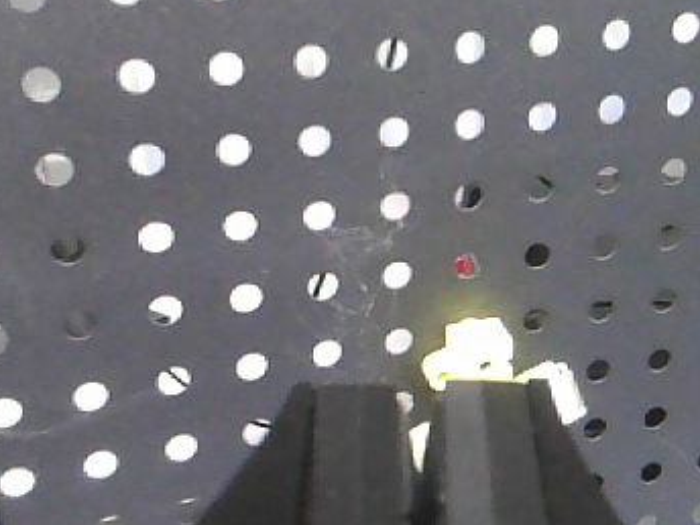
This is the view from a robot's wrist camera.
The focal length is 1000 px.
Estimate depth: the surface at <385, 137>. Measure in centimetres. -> ~19.8 cm.
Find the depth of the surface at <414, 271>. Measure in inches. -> ~8.4 in.
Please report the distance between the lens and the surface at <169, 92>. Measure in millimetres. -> ~186 mm.
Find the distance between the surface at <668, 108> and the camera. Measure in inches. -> ~8.2 in.
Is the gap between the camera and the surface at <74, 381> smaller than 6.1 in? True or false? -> False.
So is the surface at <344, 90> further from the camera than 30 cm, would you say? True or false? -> False.
